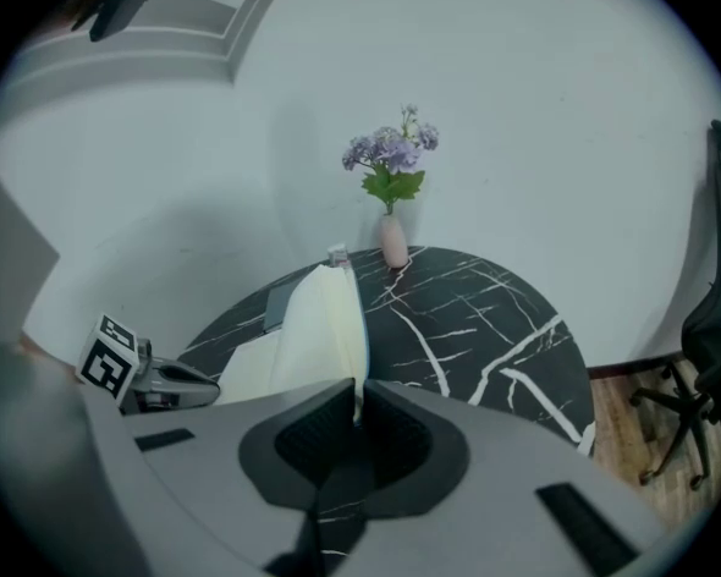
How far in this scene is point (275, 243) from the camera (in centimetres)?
72.2

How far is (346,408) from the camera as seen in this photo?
93 millimetres

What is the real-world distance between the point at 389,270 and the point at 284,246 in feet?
1.77

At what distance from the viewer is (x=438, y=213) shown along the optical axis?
466 millimetres

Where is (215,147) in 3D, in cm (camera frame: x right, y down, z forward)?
(-52.2, -50.7, 45.9)

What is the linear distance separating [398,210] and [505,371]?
48.7 centimetres

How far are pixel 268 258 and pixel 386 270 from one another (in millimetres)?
511

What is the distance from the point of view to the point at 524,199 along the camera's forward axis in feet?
1.13

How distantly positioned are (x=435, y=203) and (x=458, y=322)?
36.8 centimetres

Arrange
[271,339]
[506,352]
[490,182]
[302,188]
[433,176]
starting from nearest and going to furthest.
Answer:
1. [506,352]
2. [271,339]
3. [490,182]
4. [433,176]
5. [302,188]

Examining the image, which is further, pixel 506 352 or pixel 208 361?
pixel 208 361

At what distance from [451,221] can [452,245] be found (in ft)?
0.22

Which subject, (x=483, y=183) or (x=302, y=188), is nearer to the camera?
(x=483, y=183)

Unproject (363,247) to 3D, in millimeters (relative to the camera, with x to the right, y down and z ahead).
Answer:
(11, -145, 641)

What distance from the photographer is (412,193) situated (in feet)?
1.06

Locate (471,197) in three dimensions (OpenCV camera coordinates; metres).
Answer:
(0.286, -0.236, 0.403)

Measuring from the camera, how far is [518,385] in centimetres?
13.0

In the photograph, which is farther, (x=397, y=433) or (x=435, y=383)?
(x=435, y=383)

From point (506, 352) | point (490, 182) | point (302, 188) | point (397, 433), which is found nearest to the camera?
point (397, 433)

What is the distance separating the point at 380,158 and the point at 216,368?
1.597 feet

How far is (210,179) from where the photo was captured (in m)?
0.47

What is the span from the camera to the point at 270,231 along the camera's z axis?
2.292ft

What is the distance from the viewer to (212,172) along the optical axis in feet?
1.54
